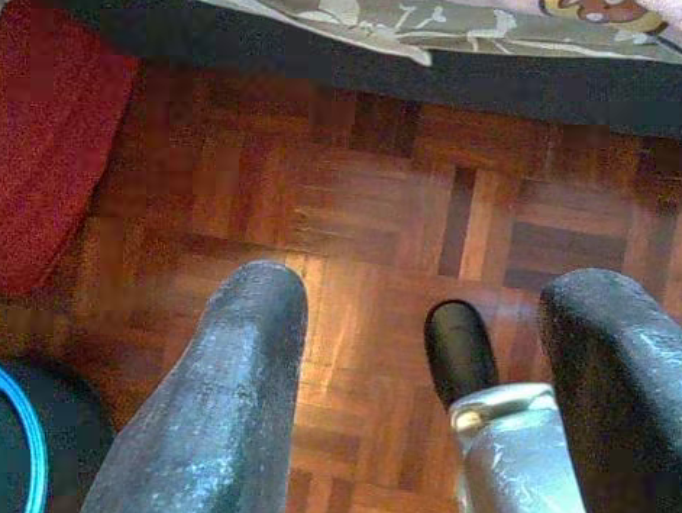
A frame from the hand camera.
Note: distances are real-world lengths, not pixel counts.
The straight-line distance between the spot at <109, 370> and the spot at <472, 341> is 461 millimeters.
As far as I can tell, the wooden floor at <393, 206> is 700 millimeters from the camera.
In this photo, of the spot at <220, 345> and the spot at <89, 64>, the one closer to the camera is the spot at <220, 345>.
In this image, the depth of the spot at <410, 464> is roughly 690 millimeters.
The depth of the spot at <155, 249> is 756 millimeters.
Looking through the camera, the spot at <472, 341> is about 663 millimeters away.
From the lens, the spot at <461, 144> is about 686 millimeters away.
